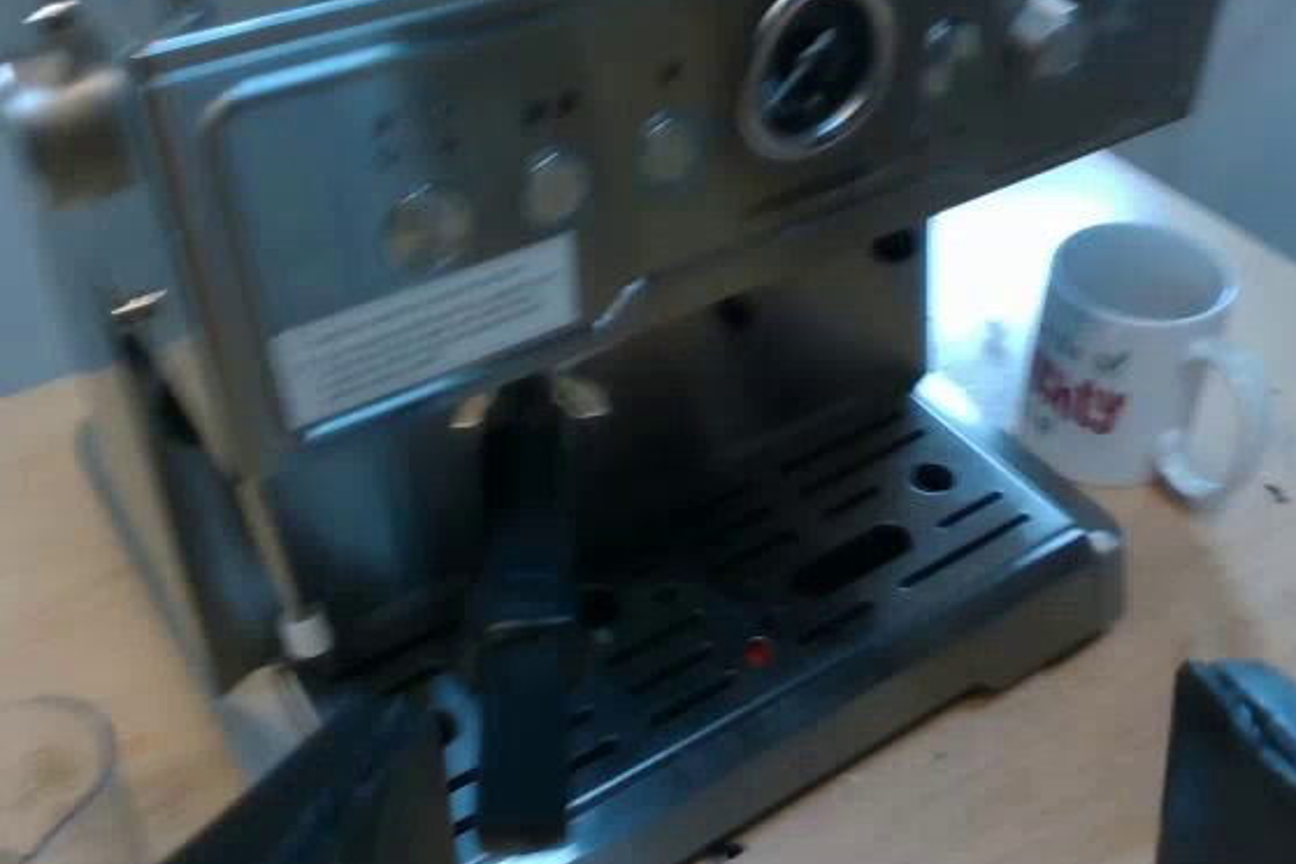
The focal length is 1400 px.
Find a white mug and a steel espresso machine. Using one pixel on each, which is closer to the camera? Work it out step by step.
White mug: at (1143, 296), depth: about 66.1 cm
Steel espresso machine: at (488, 219), depth: about 30.4 cm
Comparison: 30.4 < 66.1
Closer to the camera: steel espresso machine
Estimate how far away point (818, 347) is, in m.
0.569
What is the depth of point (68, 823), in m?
0.371
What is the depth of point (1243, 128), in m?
1.530
